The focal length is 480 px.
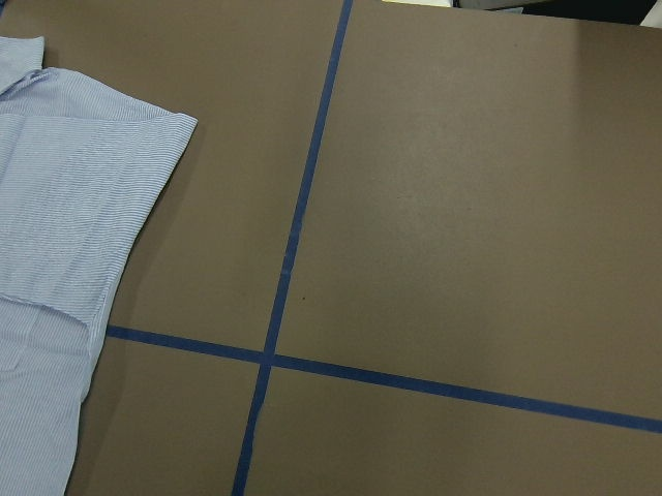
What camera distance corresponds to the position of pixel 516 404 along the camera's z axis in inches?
15.25

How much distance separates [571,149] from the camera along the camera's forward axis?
45.9cm

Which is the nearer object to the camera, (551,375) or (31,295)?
(551,375)

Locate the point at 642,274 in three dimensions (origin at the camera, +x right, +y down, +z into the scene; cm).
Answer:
(27.1, 2.5, 41.7)

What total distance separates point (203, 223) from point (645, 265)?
0.402m

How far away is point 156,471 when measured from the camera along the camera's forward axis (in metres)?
0.385

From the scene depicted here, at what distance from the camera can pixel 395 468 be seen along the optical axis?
377 millimetres

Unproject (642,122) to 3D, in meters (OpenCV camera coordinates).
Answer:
(0.303, -0.121, 0.465)

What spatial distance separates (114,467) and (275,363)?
0.502 feet

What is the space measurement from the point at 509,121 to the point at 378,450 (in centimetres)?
33.1

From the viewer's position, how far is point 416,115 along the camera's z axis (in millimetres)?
481

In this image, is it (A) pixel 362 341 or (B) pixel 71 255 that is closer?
(A) pixel 362 341

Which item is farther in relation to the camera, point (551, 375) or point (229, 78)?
point (229, 78)

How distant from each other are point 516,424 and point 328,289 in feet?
0.618

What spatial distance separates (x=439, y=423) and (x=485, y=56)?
0.367m

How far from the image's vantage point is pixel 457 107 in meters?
0.481

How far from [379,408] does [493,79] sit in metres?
0.344

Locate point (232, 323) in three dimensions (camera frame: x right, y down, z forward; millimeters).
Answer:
(-88, 68, 421)

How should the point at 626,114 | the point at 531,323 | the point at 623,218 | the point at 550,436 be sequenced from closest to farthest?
the point at 550,436
the point at 531,323
the point at 623,218
the point at 626,114

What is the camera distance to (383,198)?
45.3 centimetres

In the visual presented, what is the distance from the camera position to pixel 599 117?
18.46 inches

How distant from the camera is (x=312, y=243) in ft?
1.450

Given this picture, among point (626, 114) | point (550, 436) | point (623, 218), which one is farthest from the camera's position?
point (626, 114)
